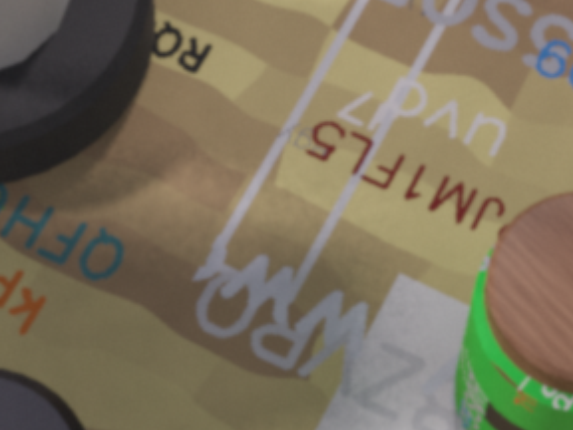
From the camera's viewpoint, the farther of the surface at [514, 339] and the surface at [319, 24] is the surface at [319, 24].
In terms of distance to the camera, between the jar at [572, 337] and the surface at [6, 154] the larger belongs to the surface at [6, 154].
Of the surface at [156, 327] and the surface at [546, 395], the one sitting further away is the surface at [156, 327].
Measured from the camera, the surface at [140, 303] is 693 mm away.
